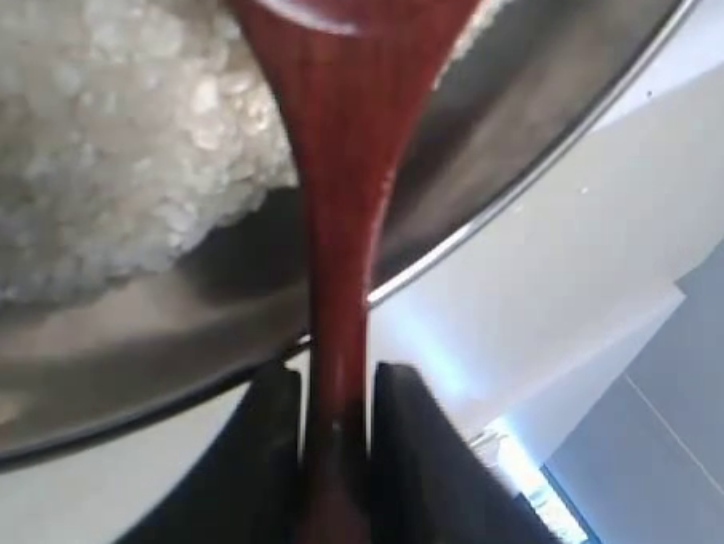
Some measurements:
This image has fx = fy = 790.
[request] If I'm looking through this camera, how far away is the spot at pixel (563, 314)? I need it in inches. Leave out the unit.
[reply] 21.2
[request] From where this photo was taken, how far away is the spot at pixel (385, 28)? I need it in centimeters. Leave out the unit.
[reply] 8.9
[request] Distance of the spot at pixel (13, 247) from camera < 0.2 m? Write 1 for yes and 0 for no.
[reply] 1
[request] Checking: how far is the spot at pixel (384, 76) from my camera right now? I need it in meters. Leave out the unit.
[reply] 0.091
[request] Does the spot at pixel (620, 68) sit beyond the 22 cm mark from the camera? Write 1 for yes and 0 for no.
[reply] 0
